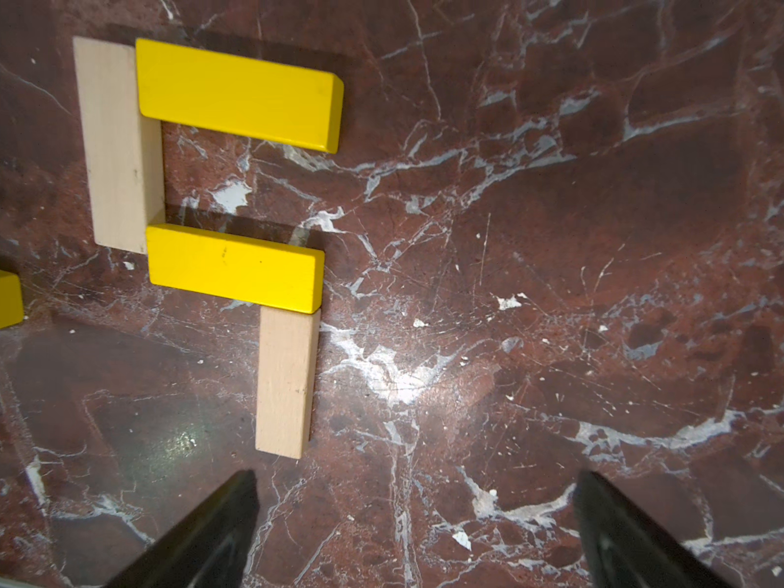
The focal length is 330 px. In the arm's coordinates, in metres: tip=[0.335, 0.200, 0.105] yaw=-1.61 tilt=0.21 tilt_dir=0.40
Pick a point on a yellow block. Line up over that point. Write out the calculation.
Yellow block: pixel (213, 90)
Where the gripper would land: (433, 340)
Gap right in the image: about -0.101 m
Gap up in the image: about 0.117 m
Image right, in the arm's axes = (cos(yaw), sin(yaw)) = (cos(-1.61), sin(-1.61)) = (-0.039, -0.999)
Image up, in the arm's axes = (-sin(yaw), cos(yaw)) = (0.999, -0.039)
Move = gap right * image right + gap up * image up = -0.101 * (-0.039, -0.999) + 0.117 * (0.999, -0.039) = (0.121, 0.096) m
Goal = tip + move = (0.335, 0.200) + (0.121, 0.096) = (0.456, 0.296) m
Length of the move = sqrt(0.121^2 + 0.096^2) = 0.154 m
Lined up already (within 0.02 m)? 0.154 >= 0.02, so no
